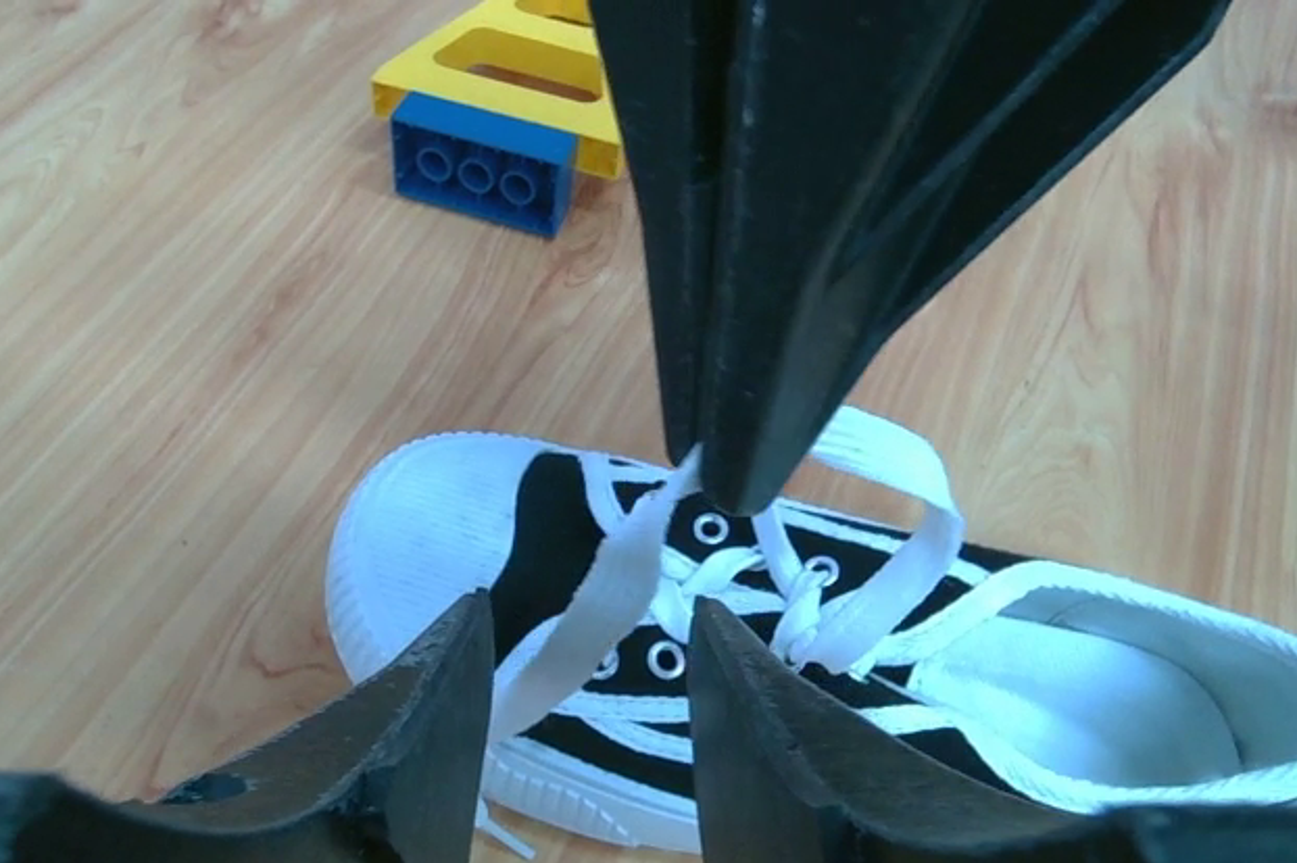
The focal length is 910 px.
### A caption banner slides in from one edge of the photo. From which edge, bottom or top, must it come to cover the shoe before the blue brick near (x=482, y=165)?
bottom

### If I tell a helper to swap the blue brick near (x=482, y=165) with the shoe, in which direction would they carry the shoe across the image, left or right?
left

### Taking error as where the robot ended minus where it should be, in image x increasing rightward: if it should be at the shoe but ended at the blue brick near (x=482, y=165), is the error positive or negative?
negative

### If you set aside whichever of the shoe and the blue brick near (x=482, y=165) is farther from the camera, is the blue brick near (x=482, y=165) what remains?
no

